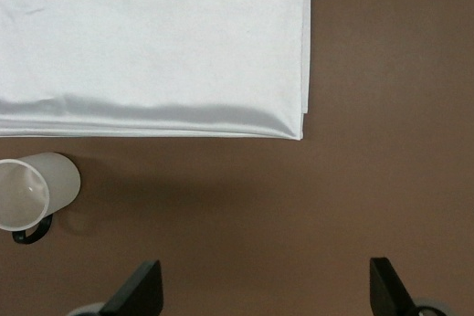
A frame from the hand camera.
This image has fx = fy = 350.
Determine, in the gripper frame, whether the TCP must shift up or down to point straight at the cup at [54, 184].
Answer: Down
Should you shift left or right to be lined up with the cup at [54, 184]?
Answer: Left
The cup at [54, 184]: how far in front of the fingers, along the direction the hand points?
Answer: Roughly 12.1 in
